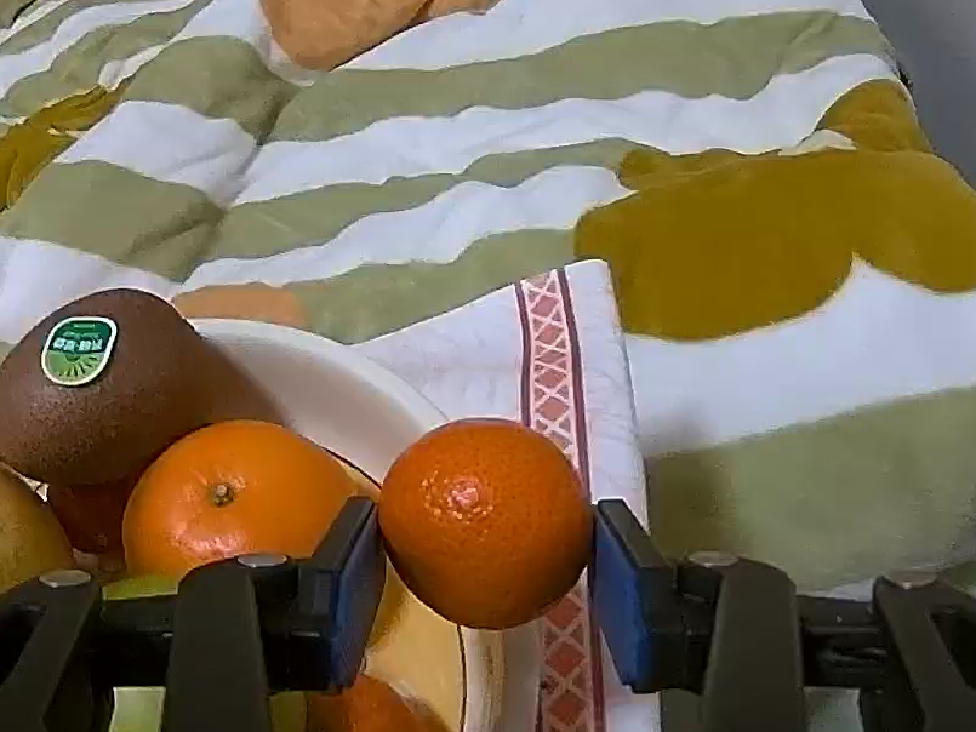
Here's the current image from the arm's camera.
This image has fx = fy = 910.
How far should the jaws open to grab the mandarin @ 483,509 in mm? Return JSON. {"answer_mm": 31}
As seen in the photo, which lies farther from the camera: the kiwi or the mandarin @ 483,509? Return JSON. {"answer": "kiwi"}
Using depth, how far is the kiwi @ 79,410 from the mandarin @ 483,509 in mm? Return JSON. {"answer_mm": 120}
